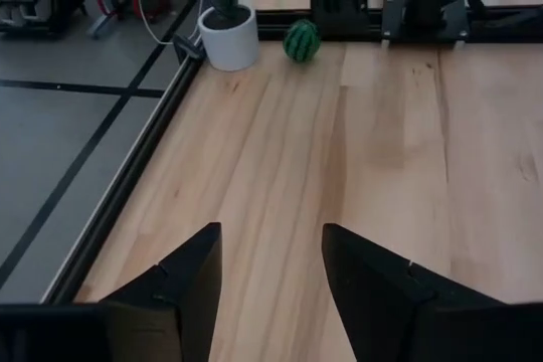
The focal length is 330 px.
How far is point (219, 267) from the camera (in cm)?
9.5
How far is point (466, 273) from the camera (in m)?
0.32
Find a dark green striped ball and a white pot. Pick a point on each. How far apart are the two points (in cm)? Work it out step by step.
Dark green striped ball: pixel (301, 43), depth ≈ 51.3 cm
White pot: pixel (232, 45), depth ≈ 52.6 cm
Offset in the image plane ≈ 10.9 cm
Depth offset = 52.6 − 51.3 = 1.3 cm
Total distance = √(offset in the image plane² + depth offset²) = √(10.9² + 1.3²) = 11.0 cm
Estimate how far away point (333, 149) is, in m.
0.43
